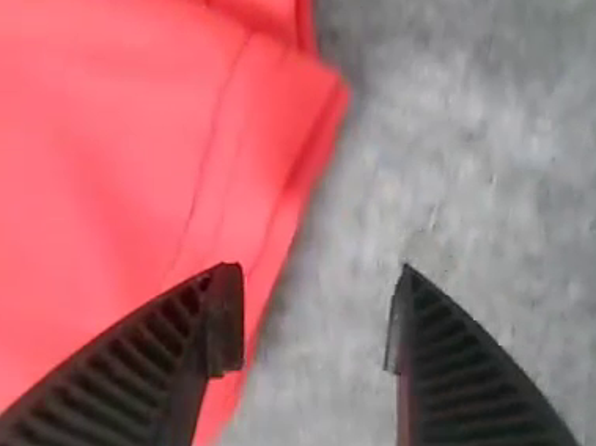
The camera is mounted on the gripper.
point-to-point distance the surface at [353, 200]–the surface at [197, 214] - 4.0 cm
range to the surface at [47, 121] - 17.2 cm
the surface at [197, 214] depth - 17.9 cm
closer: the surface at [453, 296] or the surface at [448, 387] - The surface at [448, 387]
